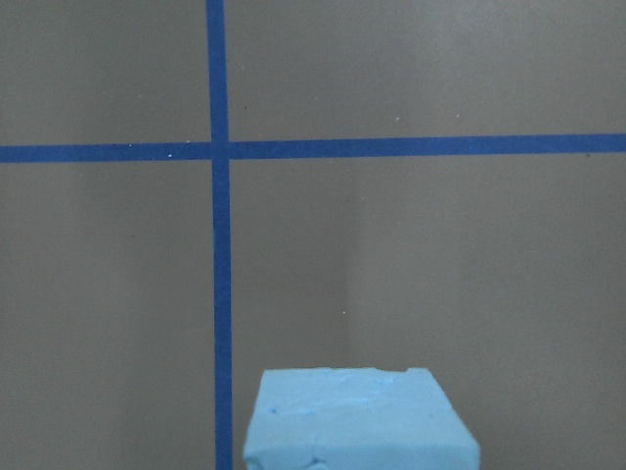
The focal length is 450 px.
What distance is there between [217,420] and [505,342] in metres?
0.168

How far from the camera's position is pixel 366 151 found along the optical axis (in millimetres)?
248

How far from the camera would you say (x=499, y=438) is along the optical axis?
0.817ft

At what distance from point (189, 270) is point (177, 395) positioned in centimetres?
7.2

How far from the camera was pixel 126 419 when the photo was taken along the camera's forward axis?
0.861ft

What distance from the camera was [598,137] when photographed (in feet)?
0.789

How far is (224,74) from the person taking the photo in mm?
252

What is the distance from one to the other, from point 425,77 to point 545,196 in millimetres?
91

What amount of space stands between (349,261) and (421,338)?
0.058 meters

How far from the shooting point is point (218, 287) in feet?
0.841

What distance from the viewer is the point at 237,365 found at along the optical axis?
0.844 feet

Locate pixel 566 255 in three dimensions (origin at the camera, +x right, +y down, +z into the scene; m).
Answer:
(0.137, 0.012, 0.244)

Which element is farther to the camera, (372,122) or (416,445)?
(372,122)

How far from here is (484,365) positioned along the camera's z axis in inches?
9.78

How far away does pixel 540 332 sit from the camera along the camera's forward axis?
0.246 meters

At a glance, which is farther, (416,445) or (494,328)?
(494,328)

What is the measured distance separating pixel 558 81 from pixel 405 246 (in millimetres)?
119

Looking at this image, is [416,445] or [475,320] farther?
[475,320]

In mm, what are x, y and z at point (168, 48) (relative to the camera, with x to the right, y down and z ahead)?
(-81, -104, 254)

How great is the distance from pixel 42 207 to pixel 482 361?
0.869 feet

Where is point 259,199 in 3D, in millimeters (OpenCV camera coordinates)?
(-30, -19, 253)
